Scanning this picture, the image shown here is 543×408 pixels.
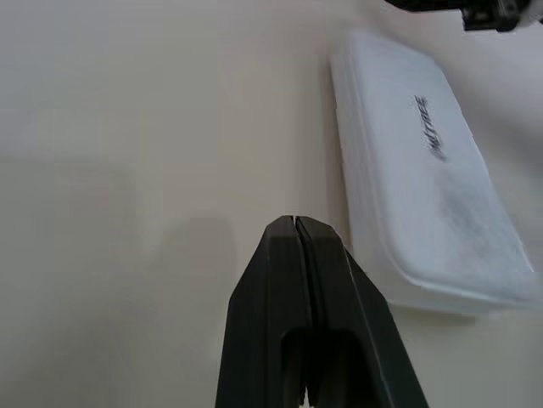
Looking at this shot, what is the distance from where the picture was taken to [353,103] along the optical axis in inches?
6.82

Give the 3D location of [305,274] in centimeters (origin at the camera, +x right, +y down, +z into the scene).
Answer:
(0.7, 1.4, 6.7)

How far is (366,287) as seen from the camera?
66 mm

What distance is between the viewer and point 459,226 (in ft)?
0.463

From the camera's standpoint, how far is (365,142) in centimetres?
15.6

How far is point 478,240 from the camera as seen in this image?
14.1cm

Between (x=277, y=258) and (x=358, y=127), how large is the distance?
114 millimetres

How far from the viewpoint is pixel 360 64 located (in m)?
0.188

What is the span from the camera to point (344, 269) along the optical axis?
2.67 inches

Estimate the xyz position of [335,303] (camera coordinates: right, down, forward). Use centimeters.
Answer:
(1.2, 1.8, 6.0)

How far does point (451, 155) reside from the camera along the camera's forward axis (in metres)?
0.171

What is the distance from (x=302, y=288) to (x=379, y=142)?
0.362 ft

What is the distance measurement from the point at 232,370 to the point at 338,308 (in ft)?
0.068

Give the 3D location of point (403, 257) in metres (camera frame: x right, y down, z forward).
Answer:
(0.048, 0.019, 0.122)

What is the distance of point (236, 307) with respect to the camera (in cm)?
6.3
